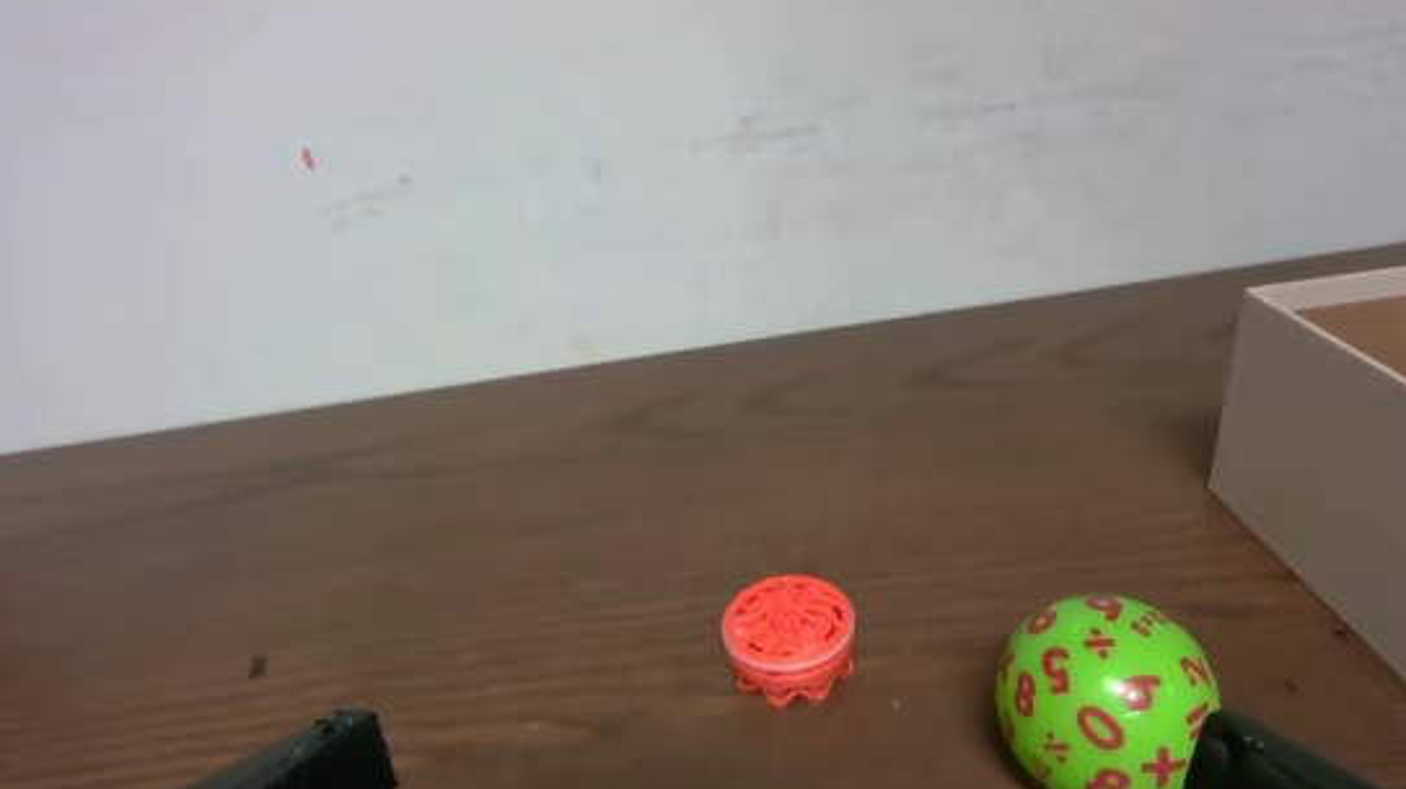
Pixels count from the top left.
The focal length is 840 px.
Q: Which has fewer pixel columns between it and the image's left edge: the ball or the orange disc?
1) the orange disc
2) the ball
A: 1
Q: Someone meant to say 'the left one' of the orange disc and the ball, as the camera sees them, but said 'the right one' by mistake. Which did they intend, the orange disc or the ball?
1) the orange disc
2) the ball
A: 1
